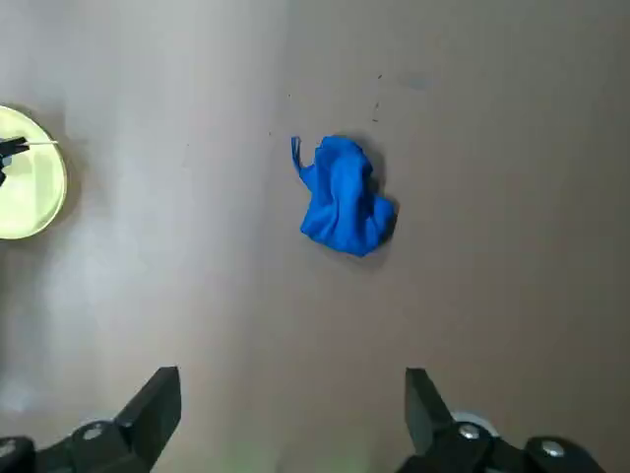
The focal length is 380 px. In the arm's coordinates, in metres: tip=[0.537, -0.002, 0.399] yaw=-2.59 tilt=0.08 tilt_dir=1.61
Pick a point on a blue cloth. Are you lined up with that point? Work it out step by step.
Blue cloth: at (348, 219)
Spot straight below the gripper: (321, 227)
Gap right in the image ~ 0.036 m
Gap up in the image ~ 0.014 m
Image right, in the arm's axes = (cos(yaw), sin(yaw)) = (cos(-2.59), sin(-2.59)) = (-0.852, -0.524)
Image up, in the arm's axes = (-sin(yaw), cos(yaw)) = (0.524, -0.852)
Move = gap right * image right + gap up * image up = 0.036 * (-0.852, -0.524) + 0.014 * (0.524, -0.852) = (-0.023, -0.031) m
New position = tip + move = (0.537, -0.002) + (-0.023, -0.031) = (0.514, -0.033) m
Length of the move = sqrt((-0.023)**2 + (-0.031)**2) = 0.039 m
Lined up (within 0.02 m)? 0.039 >= 0.02, so no
